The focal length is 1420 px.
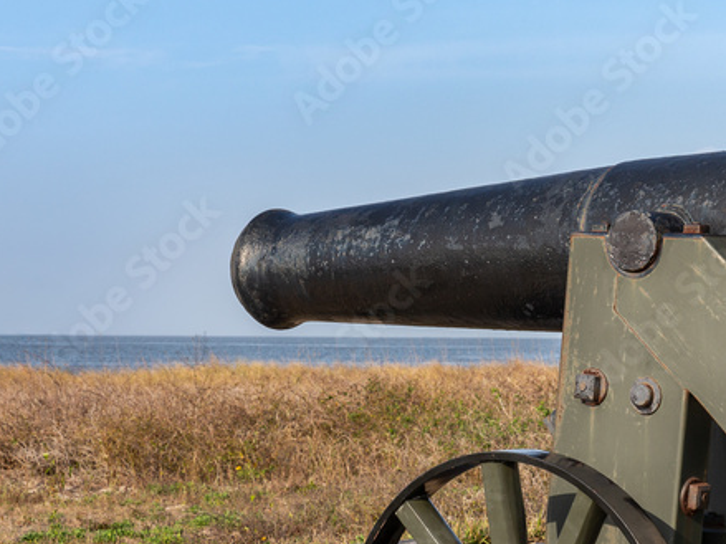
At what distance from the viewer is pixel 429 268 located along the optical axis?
449cm

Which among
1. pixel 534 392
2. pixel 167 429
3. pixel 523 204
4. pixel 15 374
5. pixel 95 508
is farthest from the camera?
pixel 15 374

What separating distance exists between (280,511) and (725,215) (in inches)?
273

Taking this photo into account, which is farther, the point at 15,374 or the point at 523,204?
the point at 15,374

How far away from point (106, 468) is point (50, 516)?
2194mm

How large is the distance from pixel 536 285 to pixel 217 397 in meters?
10.1

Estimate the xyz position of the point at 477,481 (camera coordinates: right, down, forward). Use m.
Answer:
(0.93, 1.71, 11.45)

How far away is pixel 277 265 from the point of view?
16.6ft

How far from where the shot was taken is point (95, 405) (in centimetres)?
1395

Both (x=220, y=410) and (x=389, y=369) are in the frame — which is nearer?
(x=220, y=410)

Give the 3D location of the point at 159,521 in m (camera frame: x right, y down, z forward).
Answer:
(-1.49, 1.83, 10.49)

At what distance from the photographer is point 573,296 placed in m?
3.90

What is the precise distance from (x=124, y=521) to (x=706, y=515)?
7.02 meters

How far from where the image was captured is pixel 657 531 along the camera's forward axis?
3.54 metres

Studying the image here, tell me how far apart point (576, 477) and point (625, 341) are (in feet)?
1.34

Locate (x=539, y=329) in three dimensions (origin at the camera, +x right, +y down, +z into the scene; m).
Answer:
(0.55, 0.18, 4.40)

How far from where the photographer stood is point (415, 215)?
4573 millimetres

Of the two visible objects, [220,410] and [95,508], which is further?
[220,410]

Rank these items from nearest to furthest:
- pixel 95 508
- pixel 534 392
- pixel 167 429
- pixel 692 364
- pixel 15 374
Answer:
pixel 692 364
pixel 95 508
pixel 167 429
pixel 534 392
pixel 15 374

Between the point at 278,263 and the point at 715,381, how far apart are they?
6.28 ft

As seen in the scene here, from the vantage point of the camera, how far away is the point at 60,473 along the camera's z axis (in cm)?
1283

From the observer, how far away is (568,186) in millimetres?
4209

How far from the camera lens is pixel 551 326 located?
14.2 ft
